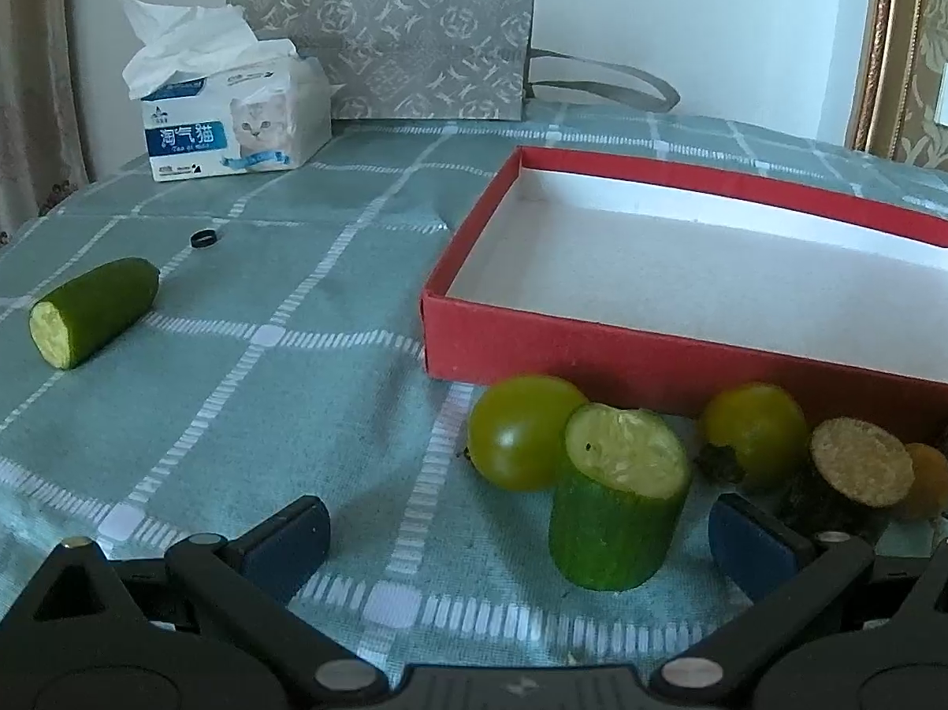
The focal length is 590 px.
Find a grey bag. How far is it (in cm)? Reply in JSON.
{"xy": [406, 51], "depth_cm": 46.1}
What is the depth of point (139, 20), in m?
0.327
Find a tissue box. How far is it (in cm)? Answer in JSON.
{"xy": [252, 118], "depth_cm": 36.5}
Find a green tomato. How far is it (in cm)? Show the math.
Location: (519, 417)
Opposite edges: (498, 486), (541, 376)
Size in pixels = sqrt((541 - 498)^2 + (486 - 376)^2) = 118 px
True size ≈ 3.2 cm
Distance from the camera = focal length * true size / size in pixels = 590 * 3.2 / 118 = 16.0 cm
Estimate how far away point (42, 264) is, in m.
0.279
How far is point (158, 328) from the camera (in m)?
0.230
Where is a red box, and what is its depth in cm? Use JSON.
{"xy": [865, 307], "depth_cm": 27.2}
